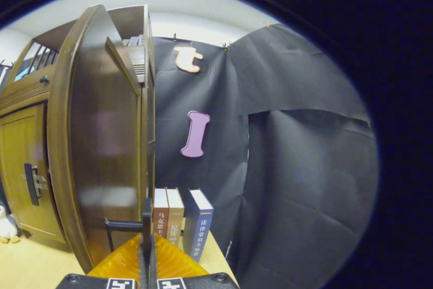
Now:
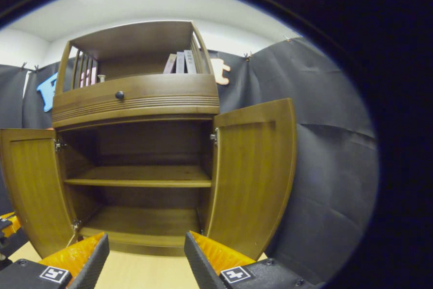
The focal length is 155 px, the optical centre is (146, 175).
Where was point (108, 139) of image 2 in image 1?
hidden
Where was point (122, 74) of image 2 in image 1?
hidden
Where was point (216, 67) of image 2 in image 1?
[184, 54]
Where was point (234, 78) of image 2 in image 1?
[206, 67]
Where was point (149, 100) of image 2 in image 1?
hidden
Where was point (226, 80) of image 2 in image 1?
[197, 68]
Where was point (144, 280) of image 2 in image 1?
hidden
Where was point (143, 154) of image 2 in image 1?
hidden
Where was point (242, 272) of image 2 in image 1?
on the gripper
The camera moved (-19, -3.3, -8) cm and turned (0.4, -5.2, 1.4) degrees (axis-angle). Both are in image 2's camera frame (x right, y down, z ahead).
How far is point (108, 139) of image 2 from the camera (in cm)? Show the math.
In image 1: hidden, so can't triangulate
Depth: about 78.2 cm
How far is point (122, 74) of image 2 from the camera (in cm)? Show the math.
In image 1: hidden, so can't triangulate
Depth: about 72.8 cm
